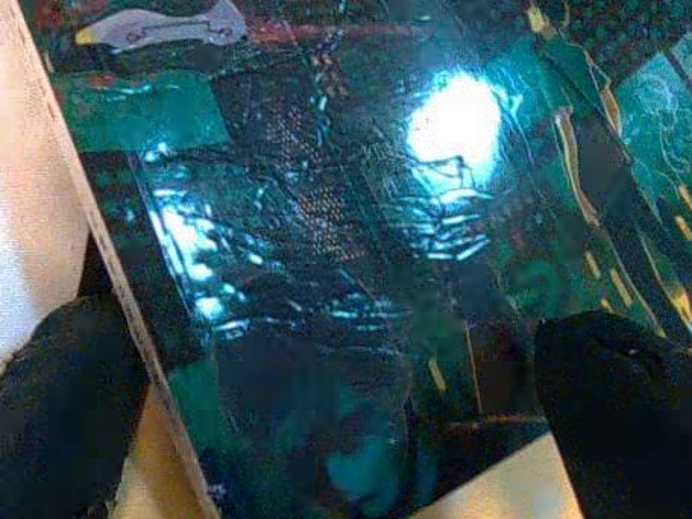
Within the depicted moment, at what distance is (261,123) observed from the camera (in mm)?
96

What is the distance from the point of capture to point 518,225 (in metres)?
0.116

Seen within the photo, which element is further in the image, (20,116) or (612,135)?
(612,135)

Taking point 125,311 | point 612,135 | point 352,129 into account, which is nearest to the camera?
point 125,311

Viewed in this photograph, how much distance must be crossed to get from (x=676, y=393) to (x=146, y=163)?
0.073 metres

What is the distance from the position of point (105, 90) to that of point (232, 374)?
43mm

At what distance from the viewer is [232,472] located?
0.083 m

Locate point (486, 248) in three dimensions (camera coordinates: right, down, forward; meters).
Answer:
(0.025, -0.002, 0.111)

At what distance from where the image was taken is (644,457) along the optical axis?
74mm

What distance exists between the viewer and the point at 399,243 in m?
0.103

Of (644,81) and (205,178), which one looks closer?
(205,178)

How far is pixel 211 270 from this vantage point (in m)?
0.087

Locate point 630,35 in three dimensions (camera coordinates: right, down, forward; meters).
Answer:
(0.062, -0.049, 0.143)

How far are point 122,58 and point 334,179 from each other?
36 mm

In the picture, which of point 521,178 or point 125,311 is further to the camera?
point 521,178

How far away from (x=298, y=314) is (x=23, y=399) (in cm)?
4.0

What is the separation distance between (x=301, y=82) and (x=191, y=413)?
5.4 centimetres

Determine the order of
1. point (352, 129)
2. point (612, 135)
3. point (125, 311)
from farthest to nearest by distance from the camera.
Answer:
point (612, 135) > point (352, 129) > point (125, 311)

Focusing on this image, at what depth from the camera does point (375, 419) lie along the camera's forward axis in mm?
94

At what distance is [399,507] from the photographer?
0.303ft

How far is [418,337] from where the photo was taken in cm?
10.1

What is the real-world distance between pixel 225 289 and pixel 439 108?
53mm

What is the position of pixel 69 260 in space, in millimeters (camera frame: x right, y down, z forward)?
(-45, 0, 98)
